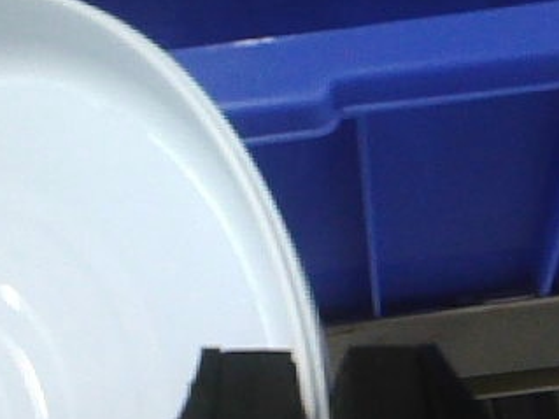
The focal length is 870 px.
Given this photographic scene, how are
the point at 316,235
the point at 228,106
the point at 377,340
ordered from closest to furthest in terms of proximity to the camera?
1. the point at 228,106
2. the point at 316,235
3. the point at 377,340

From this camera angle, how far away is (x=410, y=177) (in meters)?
0.269

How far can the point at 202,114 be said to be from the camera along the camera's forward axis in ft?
0.408

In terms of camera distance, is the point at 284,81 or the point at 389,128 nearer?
the point at 284,81

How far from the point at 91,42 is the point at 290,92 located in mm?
82

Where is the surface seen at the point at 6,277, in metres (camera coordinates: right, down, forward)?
(-0.048, 0.012, 0.157)

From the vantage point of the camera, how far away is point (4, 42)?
15.6 centimetres

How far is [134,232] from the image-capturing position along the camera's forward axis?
14.6 cm

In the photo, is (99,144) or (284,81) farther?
(284,81)

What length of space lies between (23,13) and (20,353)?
0.058 meters

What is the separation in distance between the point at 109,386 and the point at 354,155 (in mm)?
127

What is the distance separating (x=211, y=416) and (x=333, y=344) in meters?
0.276

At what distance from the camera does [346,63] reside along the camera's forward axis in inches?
8.64

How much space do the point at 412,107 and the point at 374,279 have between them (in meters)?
0.093

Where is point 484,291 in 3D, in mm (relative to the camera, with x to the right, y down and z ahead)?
(83, 33, 349)

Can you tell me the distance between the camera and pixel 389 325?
1.164 ft

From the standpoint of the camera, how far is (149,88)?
13.9cm

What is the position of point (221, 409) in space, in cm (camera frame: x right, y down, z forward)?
(-0.6, 2.2, 9.5)

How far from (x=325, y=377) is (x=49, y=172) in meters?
0.072

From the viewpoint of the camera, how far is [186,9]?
491mm

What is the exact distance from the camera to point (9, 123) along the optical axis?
0.159 metres

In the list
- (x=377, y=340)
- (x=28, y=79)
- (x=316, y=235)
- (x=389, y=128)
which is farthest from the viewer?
(x=377, y=340)

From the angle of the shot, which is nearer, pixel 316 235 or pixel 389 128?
pixel 389 128
